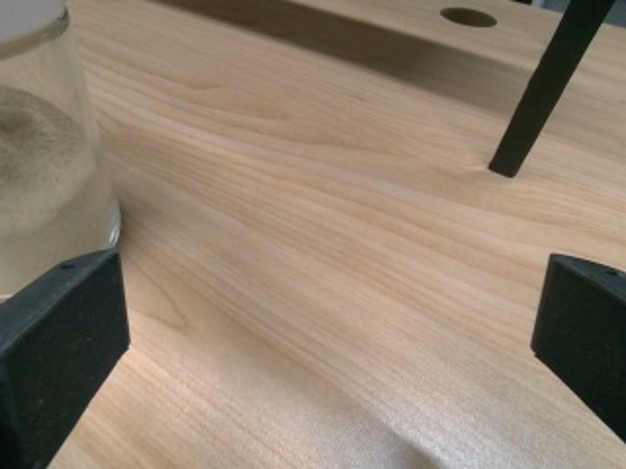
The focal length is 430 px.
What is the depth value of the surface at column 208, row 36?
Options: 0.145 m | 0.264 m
0.264 m
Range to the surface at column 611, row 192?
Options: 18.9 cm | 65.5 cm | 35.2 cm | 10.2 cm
18.9 cm
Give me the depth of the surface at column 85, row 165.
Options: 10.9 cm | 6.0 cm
10.9 cm
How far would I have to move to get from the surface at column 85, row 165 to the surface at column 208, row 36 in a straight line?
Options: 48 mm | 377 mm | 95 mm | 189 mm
189 mm
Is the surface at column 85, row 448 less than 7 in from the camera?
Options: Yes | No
Yes
